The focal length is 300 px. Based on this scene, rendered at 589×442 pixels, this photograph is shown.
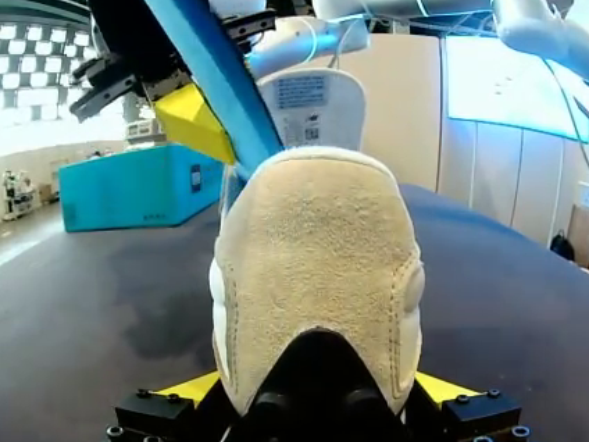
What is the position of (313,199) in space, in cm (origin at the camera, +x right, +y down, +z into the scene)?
(0.4, -0.5, 6.3)

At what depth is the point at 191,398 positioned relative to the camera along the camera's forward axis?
2.68 inches

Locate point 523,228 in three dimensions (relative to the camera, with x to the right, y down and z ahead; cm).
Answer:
(205.2, -1.0, 207.6)

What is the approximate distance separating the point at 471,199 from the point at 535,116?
0.908m

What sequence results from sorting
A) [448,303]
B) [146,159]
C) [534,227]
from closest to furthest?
[448,303]
[146,159]
[534,227]

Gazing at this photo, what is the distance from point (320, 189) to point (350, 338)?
0.114 feet

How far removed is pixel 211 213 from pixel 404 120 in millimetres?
1946

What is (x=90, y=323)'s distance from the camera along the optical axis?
193mm

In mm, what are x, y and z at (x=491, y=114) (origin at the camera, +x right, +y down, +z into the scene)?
(1274, -769, 1556)

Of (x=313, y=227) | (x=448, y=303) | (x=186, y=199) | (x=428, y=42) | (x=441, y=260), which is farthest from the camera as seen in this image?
(x=428, y=42)

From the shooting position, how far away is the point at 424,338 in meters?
0.177

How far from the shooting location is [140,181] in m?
0.465

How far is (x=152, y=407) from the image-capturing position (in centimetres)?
6.0

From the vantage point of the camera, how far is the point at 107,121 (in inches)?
190.77

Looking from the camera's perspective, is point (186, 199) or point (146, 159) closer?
point (146, 159)

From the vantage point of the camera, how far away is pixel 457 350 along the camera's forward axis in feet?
0.522

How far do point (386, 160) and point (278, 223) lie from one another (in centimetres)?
228.6

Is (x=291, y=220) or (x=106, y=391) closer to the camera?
(x=291, y=220)

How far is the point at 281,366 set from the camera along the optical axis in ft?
0.205

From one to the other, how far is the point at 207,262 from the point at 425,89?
2222 mm

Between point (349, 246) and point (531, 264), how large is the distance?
1.276 ft

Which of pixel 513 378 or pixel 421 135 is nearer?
pixel 513 378

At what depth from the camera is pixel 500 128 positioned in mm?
1929
